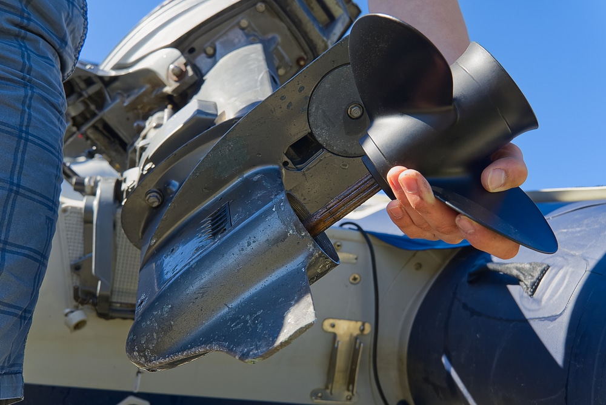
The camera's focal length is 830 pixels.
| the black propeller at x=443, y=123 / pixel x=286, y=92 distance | 19.3 cm |
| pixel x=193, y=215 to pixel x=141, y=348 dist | 16.4 cm |
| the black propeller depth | 74.5 cm |
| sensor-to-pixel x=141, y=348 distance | 77.5 cm |
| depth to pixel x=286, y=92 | 86.7 cm |
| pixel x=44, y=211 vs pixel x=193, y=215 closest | Pixel x=44, y=211 |
